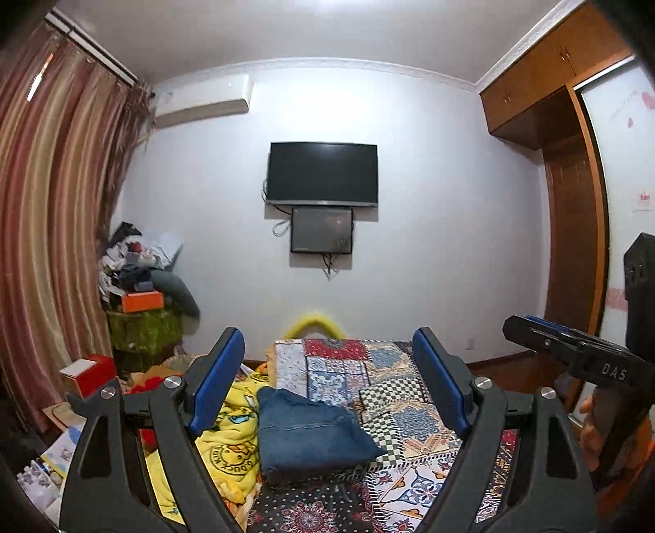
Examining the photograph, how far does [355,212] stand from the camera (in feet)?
5.30

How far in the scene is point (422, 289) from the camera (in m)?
1.68

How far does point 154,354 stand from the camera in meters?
1.16

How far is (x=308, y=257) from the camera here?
1621 millimetres

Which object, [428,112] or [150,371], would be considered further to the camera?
[428,112]

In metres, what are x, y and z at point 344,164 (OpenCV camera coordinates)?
(0.109, -0.643, 1.520)

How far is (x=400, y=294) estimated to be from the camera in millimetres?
1673

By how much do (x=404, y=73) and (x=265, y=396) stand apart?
2.28m

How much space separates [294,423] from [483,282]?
70.82 inches

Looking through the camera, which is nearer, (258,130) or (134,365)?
(134,365)

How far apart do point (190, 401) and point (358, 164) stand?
5.345 feet

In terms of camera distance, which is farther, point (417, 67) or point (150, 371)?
point (417, 67)

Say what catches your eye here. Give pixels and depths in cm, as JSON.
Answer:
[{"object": "crumpled yellow blanket", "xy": [233, 427], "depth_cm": 46.0}, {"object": "dark TV", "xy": [322, 173], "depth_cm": 151.7}, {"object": "folded jeans", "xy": [307, 435], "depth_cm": 42.7}, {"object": "bed", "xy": [414, 413], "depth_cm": 53.7}, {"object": "air conditioner", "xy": [204, 103], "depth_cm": 136.0}]

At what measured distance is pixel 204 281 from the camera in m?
1.59

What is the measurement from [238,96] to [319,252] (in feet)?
4.04

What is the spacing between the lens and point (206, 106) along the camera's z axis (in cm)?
139.1

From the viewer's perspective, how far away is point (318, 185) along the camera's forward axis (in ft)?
4.99

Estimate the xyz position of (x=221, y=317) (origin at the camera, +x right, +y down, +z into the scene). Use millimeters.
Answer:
(-743, 365, 1614)
